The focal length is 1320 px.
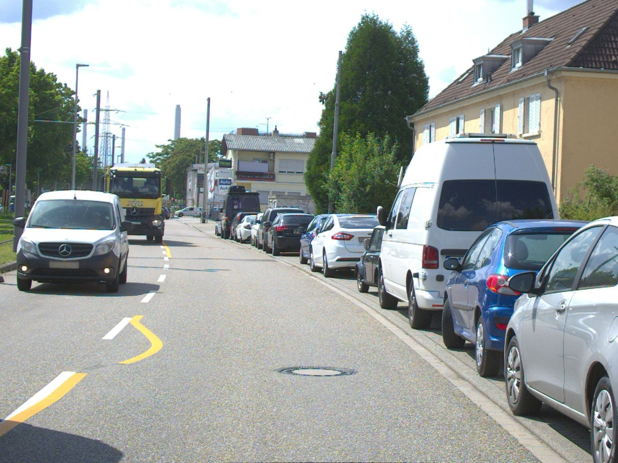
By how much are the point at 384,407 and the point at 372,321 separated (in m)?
7.77

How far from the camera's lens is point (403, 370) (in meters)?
12.6

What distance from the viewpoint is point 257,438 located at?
872 cm

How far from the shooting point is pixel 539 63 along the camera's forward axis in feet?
168

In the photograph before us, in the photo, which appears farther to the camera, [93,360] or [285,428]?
[93,360]

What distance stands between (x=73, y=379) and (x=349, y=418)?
115 inches

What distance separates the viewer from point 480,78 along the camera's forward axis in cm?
6238

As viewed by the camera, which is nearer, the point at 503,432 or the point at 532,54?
the point at 503,432

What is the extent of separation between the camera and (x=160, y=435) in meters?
8.80

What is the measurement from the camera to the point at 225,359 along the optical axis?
13.3 m

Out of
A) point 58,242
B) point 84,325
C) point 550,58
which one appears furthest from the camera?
point 550,58

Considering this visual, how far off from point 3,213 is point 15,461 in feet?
8.19

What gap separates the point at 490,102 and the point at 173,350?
4210cm

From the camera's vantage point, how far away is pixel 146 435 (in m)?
8.76

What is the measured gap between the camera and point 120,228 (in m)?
23.8

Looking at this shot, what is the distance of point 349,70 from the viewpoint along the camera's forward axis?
77393 millimetres

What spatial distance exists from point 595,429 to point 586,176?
36643 mm

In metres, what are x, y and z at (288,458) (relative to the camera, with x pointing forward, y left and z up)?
(8.09, 0.12, -1.38)

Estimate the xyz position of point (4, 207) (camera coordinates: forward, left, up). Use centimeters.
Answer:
(964, 221, 17)

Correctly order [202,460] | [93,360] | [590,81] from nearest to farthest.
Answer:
[202,460], [93,360], [590,81]

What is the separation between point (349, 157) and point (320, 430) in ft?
220

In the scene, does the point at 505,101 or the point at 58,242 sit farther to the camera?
the point at 505,101

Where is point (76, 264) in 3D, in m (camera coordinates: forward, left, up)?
(22.94, 4.03, -0.57)
